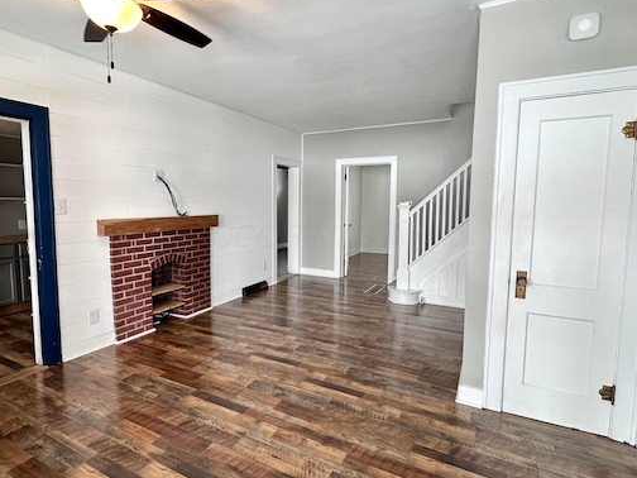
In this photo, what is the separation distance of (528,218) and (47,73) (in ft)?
12.1

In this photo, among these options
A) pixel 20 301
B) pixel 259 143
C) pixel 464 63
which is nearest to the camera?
pixel 464 63

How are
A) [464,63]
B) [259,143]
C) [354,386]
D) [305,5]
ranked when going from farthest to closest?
[259,143] → [464,63] → [354,386] → [305,5]

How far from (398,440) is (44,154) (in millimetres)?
3245

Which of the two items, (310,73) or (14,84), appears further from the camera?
(310,73)

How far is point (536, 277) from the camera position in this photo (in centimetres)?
239

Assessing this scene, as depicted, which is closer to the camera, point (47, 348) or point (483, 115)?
point (483, 115)

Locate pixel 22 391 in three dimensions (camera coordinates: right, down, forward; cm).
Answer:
(-215, 110, 254)

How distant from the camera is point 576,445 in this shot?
2220mm

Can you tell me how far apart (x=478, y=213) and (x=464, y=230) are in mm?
2428

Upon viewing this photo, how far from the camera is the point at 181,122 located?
409 centimetres

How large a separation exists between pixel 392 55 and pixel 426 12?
0.71 metres

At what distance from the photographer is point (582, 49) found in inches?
85.1

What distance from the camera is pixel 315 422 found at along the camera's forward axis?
7.58ft

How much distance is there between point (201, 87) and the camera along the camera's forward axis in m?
3.90

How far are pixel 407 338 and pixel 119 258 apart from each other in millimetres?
2936

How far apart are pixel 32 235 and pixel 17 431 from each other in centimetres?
144

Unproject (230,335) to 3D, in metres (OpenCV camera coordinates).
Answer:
(-0.91, 0.99, 3.72)

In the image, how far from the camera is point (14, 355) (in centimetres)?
310

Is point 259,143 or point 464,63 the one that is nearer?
point 464,63

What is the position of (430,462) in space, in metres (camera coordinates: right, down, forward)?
(0.58, 1.18, 2.01)

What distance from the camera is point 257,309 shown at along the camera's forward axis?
4633mm

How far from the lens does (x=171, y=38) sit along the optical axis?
8.81 ft
